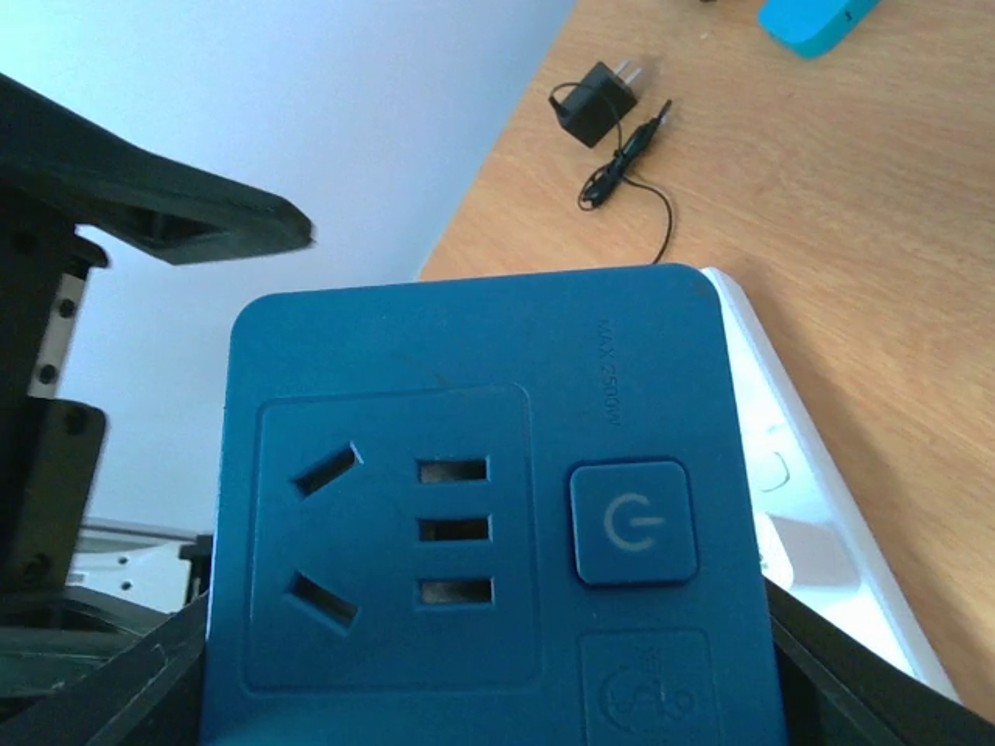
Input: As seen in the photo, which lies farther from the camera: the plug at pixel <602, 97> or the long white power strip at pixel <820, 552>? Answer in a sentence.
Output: The plug is further.
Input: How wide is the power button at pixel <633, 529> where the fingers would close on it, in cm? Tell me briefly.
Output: Maybe 1.2 cm.
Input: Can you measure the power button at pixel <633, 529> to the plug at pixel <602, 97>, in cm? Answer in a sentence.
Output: It's about 43.2 cm.
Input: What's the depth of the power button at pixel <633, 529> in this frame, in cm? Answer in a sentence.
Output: The power button at pixel <633, 529> sits about 6.3 cm away.
